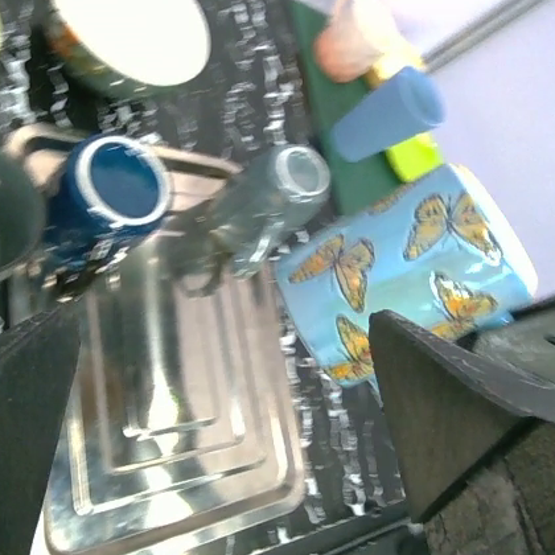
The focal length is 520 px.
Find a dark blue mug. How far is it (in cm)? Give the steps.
Pixel: (112, 190)
Endpoints: (107, 135), (107, 263)
Size in pixels = 263 − 135 = 128 px
True size ≈ 9.5 cm
Distance = focal length × true size ÷ size in pixels = 520 × 9.5 ÷ 128 = 38.6 cm
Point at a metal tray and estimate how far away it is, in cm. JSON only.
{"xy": [180, 451], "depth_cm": 41.9}
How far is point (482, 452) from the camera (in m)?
0.09
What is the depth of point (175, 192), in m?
0.51
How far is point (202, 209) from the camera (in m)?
0.52
